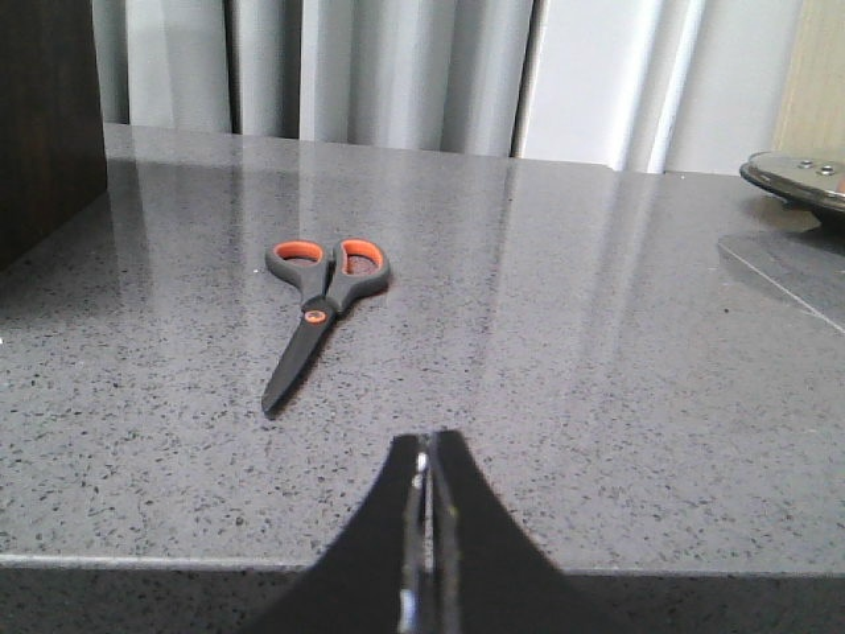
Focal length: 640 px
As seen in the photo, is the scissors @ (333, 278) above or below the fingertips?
In the photo, the scissors @ (333, 278) is above the fingertips.
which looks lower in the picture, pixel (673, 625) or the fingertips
Pixel (673, 625) is lower in the picture.
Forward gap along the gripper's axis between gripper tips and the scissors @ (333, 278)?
267 millimetres.
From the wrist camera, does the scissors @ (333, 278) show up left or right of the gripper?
Going by the photo, left.
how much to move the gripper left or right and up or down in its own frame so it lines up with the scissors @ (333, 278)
It's 53 millimetres to the left and 50 millimetres down.
